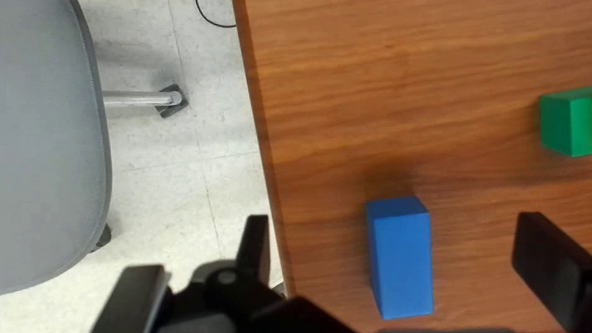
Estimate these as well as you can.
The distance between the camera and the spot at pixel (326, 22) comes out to 23.5 cm.
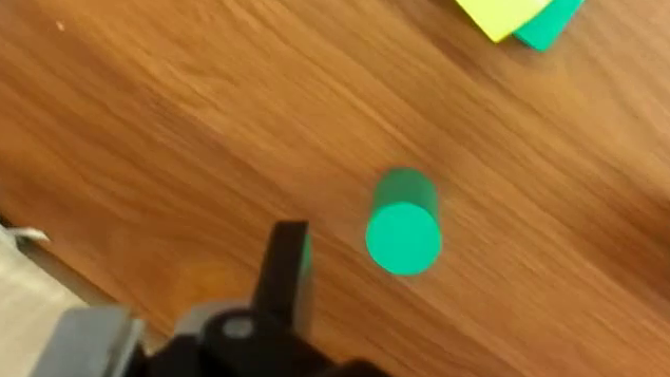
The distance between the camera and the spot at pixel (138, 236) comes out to 40.0 cm.
